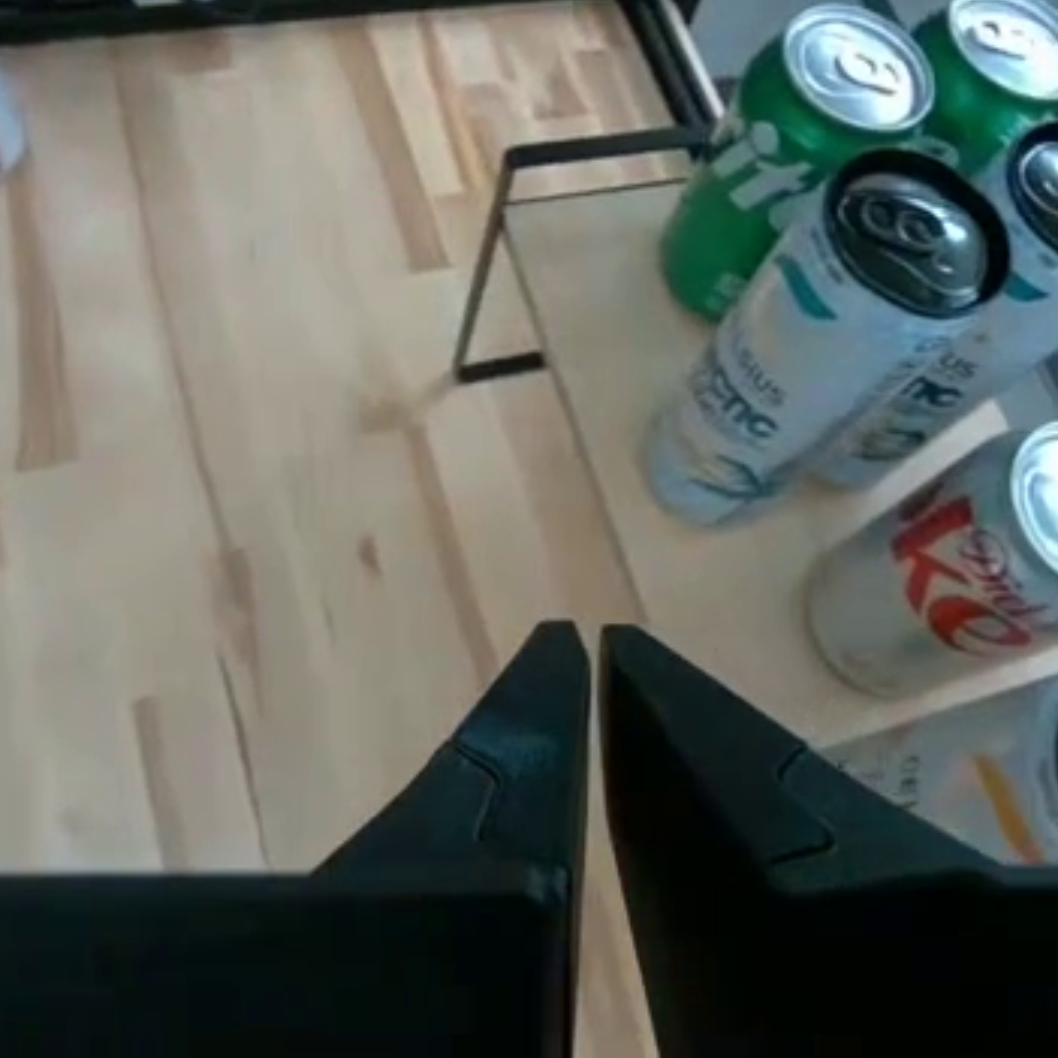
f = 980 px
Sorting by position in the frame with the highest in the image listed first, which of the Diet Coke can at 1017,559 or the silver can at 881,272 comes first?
The silver can.
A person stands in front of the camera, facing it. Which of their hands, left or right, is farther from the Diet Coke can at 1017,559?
Right.
